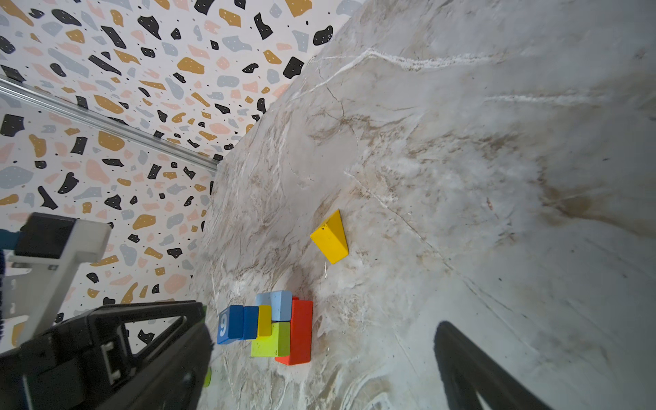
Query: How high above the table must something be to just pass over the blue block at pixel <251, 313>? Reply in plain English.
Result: Its top is 7.3 centimetres up.
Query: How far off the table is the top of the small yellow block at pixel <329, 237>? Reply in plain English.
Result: Its top is 2.7 centimetres up.
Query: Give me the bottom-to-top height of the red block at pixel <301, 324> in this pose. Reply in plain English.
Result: Its top is 2.9 centimetres up.
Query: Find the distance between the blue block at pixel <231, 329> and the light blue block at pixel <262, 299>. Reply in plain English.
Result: Roughly 5.5 centimetres in a straight line.
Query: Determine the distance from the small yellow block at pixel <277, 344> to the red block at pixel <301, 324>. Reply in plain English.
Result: It comes to 3.3 centimetres.
